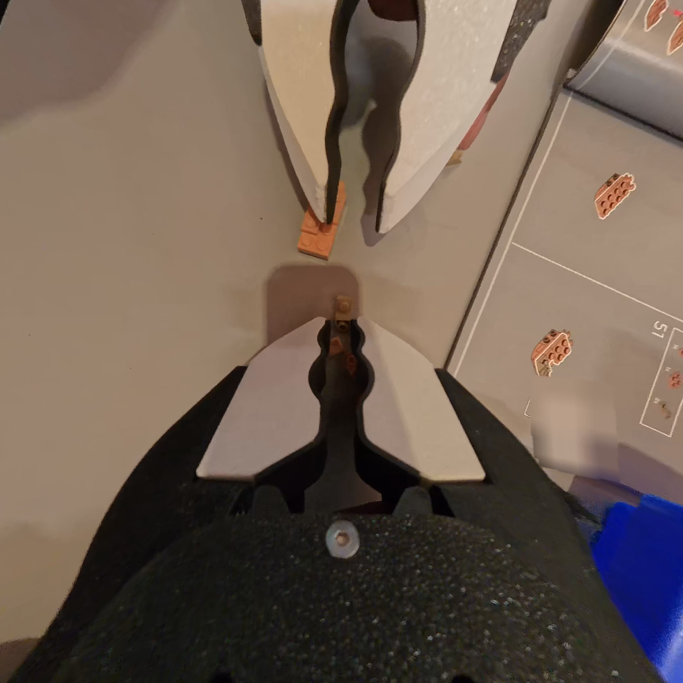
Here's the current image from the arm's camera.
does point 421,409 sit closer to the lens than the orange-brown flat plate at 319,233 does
yes

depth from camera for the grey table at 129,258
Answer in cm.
14.5 centimeters

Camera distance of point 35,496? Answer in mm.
135 millimeters

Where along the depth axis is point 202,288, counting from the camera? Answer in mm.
146 millimeters

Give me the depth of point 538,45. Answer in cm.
16.1 centimeters

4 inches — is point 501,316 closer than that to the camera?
no

